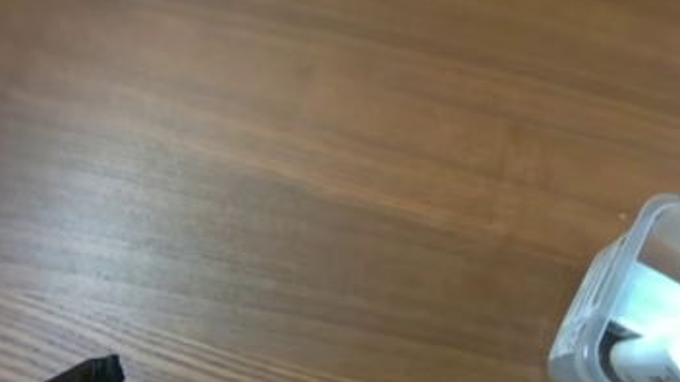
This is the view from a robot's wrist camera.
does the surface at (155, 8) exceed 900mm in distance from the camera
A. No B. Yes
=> A.
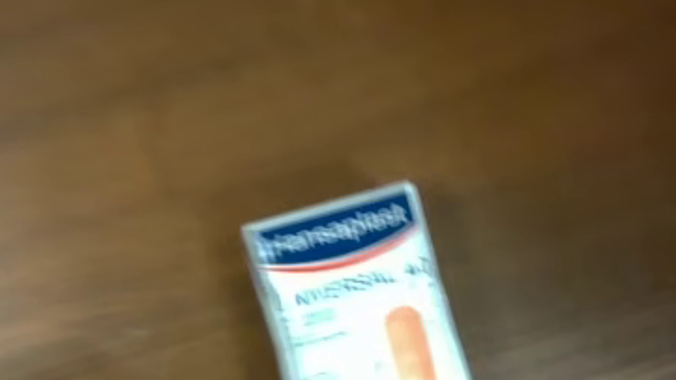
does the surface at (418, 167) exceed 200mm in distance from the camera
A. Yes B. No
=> A.
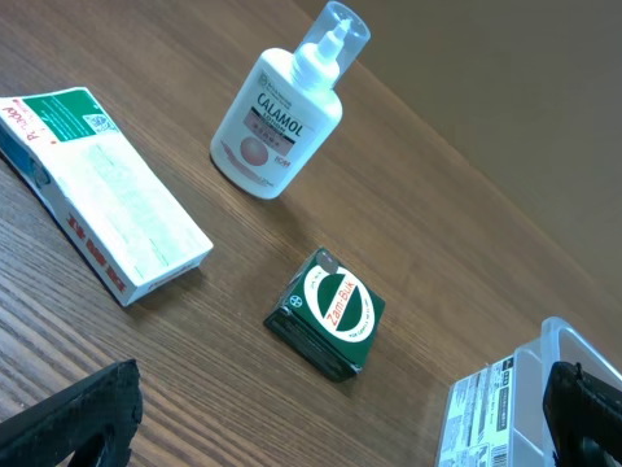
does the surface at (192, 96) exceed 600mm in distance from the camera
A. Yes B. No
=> B.
